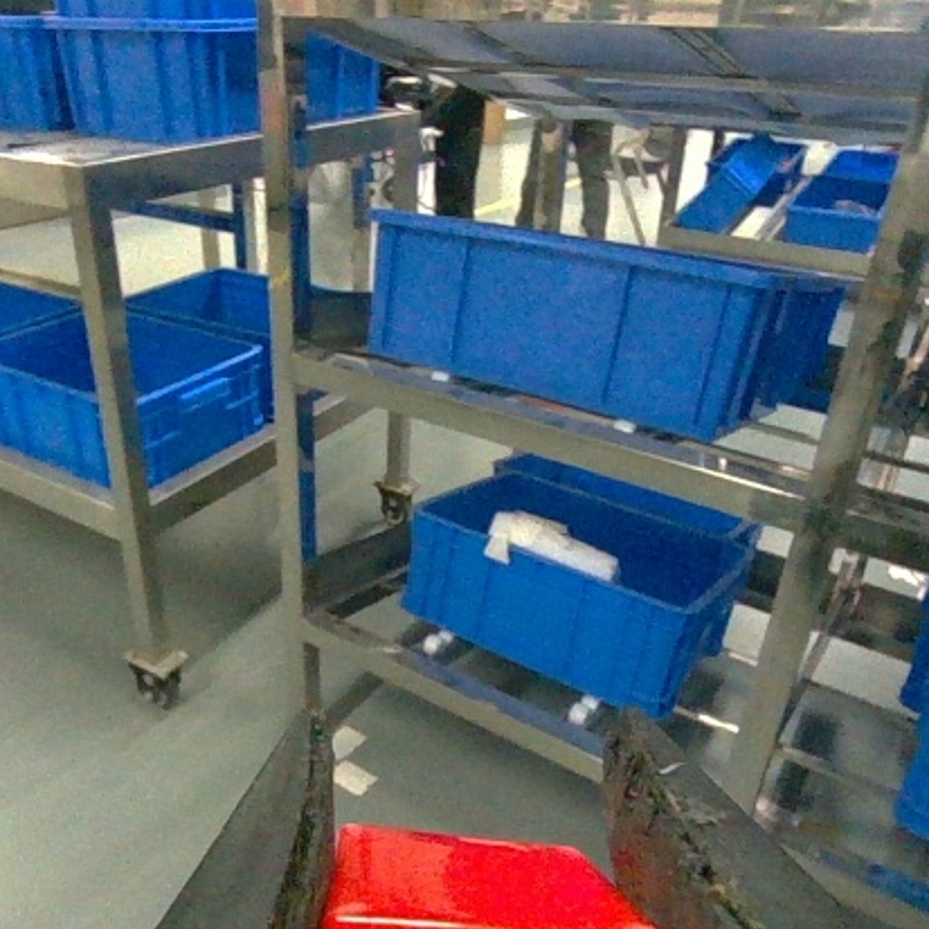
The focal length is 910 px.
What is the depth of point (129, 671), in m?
1.649
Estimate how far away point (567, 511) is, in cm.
149.2
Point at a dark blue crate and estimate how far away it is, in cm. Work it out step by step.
Pixel: (624, 639)
Edges: (412, 537), (717, 637)
Apparent size = sqrt((717 - 412)**2 + (637 - 537)**2) = 321 px
True size ~ 44.6 cm
Depth = focal length * true size / apparent size = 910 * 44.6 / 321 = 126.4 cm
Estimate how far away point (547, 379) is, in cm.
100.8
